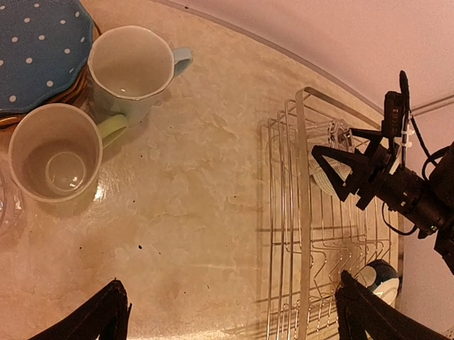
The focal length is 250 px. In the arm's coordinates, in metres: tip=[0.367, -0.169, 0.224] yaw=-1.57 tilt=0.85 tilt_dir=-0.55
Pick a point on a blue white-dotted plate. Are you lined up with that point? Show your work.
Blue white-dotted plate: pixel (46, 35)
Going straight down, the gripper lands at: (136, 251)
Offset right in the picture: about -0.146 m
Offset up in the picture: about 0.227 m
Picture right, in the arm's axes = (cos(yaw), sin(yaw)) = (cos(-1.57), sin(-1.57)) = (0.001, -1.000)
Picture up, in the arm's axes = (-sin(yaw), cos(yaw)) = (1.000, 0.001)
Move = offset right * picture right + offset up * picture up = -0.146 * (0.001, -1.000) + 0.227 * (1.000, 0.001) = (0.227, 0.146) m
Target = tip + move = (0.367, -0.169) + (0.227, 0.146) = (0.594, -0.023) m
Length of the move = sqrt(0.227^2 + 0.146^2) = 0.270 m
Lined up (within 0.02 m)? 0.270 >= 0.02, so no
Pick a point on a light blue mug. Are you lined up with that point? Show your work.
Light blue mug: pixel (133, 65)
Going straight down, the gripper lands at: (136, 251)
Offset right in the picture: about -0.034 m
Offset up in the picture: about 0.195 m
Picture right, in the arm's axes = (cos(yaw), sin(yaw)) = (cos(-1.57), sin(-1.57)) = (0.001, -1.000)
Picture up, in the arm's axes = (-sin(yaw), cos(yaw)) = (1.000, 0.001)
Move = offset right * picture right + offset up * picture up = -0.034 * (0.001, -1.000) + 0.195 * (1.000, 0.001) = (0.195, 0.034) m
Target = tip + move = (0.367, -0.169) + (0.195, 0.034) = (0.562, -0.135) m
Length of the move = sqrt(0.195^2 + 0.034^2) = 0.198 m
Lined up (within 0.02 m)? 0.198 >= 0.02, so no
